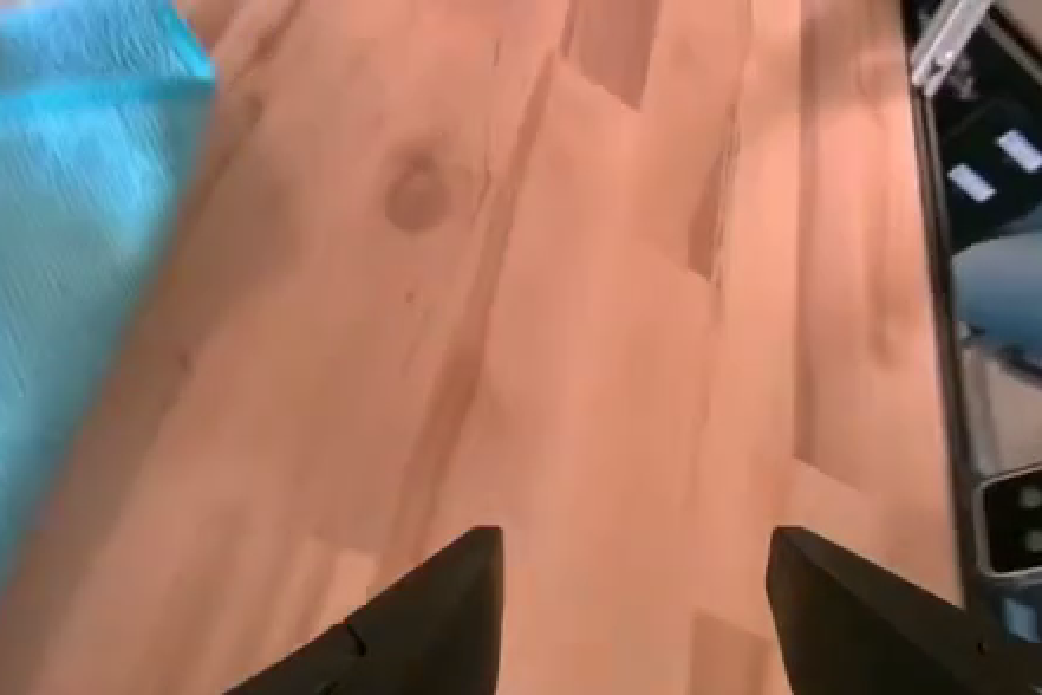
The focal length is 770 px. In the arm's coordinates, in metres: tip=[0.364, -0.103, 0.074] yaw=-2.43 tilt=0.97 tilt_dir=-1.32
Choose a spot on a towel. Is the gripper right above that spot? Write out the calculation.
Towel: pixel (15, 119)
Where the gripper would land: (425, 662)
Error right in the image ≈ -0.107 m
Error up in the image ≈ 0.104 m
Image right, in the arm's axes = (cos(yaw), sin(yaw)) = (cos(-2.43), sin(-2.43)) = (-0.757, -0.653)
Image up, in the arm's axes = (-sin(yaw), cos(yaw)) = (0.653, -0.757)
Move = error right × image right + error up × image up = -0.107 × (-0.757, -0.653) + 0.104 × (0.653, -0.757) = (0.149, -0.009) m
Target = tip + move = (0.364, -0.103) + (0.149, -0.009) = (0.513, -0.112) m
Distance to move = √(0.149² + (-0.009)²) = 0.149 m
Lined up (within 0.02 m)? 0.149 ≥ 0.02, so no
